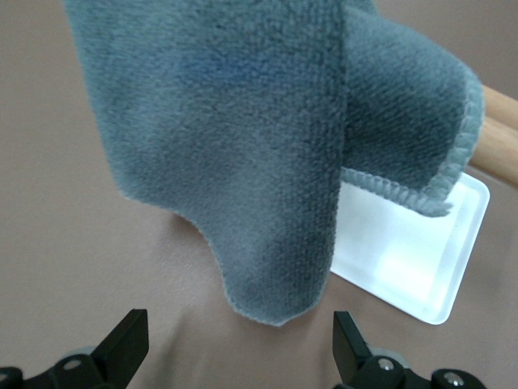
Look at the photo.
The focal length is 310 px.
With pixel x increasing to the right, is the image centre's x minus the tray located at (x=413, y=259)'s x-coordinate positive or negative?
negative
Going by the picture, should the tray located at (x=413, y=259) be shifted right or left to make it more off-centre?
right
